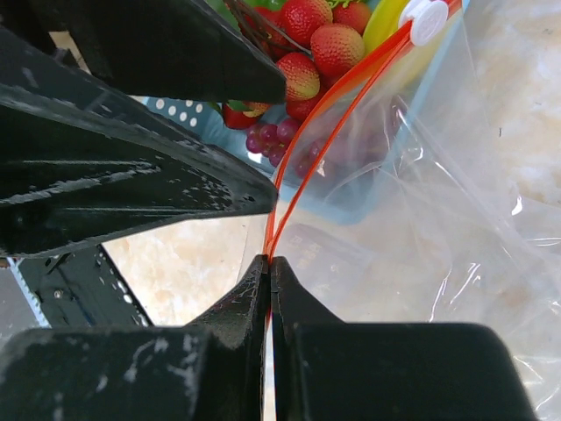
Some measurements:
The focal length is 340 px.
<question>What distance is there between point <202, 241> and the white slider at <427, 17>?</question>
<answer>~28.4 centimeters</answer>
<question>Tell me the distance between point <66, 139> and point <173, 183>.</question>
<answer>~2.7 centimeters</answer>
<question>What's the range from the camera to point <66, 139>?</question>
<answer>~8.0 centimeters</answer>
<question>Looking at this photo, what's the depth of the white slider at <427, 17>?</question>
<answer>~12.1 centimeters</answer>
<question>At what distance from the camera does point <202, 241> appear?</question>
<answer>~35.3 centimeters</answer>
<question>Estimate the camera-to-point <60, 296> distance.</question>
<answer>~40.4 centimeters</answer>
